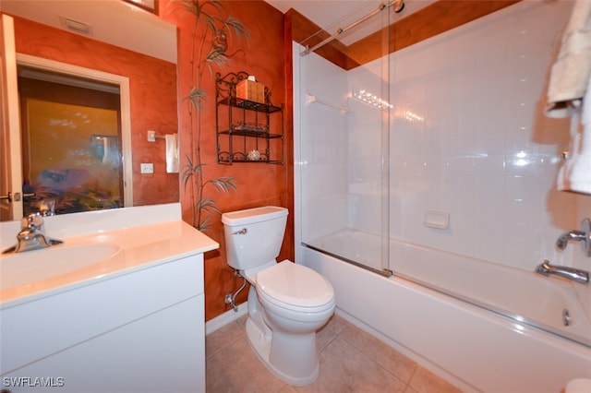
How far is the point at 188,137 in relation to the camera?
4.42 ft

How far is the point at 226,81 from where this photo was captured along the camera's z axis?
1.49m

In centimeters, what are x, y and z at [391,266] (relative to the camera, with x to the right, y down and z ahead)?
(71, 52, 166)

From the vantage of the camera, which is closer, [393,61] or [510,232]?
[510,232]

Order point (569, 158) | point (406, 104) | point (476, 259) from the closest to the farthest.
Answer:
point (569, 158) → point (476, 259) → point (406, 104)

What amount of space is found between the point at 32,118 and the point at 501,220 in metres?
2.57

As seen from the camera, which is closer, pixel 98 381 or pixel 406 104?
pixel 98 381

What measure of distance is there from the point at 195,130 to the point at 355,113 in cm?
154

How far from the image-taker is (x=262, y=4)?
1.67 meters

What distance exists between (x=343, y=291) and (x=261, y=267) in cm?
62

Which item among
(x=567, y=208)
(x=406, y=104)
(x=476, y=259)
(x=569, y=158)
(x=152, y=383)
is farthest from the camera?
(x=406, y=104)

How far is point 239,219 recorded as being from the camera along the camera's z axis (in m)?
1.35

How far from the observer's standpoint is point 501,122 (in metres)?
1.48

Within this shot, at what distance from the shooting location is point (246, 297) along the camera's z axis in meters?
1.73

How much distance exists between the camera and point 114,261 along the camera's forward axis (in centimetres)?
73

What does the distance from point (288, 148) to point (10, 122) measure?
143cm

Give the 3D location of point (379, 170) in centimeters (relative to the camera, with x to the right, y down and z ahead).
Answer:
(79, -25, 213)

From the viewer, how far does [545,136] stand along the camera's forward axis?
135 cm

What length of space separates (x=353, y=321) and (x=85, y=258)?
5.20 ft

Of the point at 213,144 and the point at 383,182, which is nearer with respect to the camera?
the point at 213,144

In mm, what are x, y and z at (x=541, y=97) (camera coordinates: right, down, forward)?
(1468, -592, 1338)

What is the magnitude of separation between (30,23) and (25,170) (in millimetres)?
585

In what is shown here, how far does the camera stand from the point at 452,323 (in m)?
1.13
